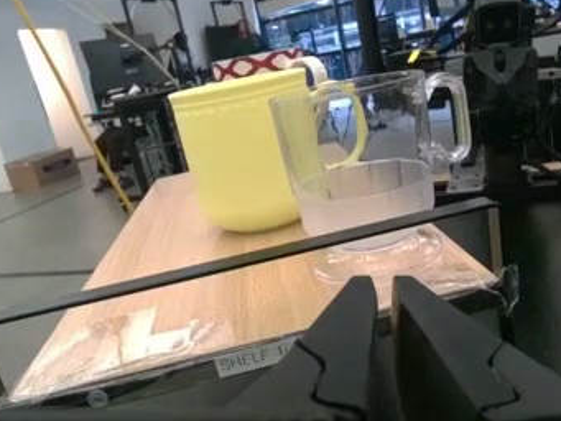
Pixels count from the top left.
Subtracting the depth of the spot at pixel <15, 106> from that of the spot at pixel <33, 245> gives -2.03 meters.
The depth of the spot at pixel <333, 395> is 0.06 meters.
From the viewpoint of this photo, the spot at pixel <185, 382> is 0.20 meters away.
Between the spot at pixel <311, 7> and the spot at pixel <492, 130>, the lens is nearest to the spot at pixel <492, 130>.
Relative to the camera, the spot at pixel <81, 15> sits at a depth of 5.49 meters.
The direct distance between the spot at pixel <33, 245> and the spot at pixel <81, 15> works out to 2.62 meters.
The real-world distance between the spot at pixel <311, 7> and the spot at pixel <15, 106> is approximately 3.43 meters.
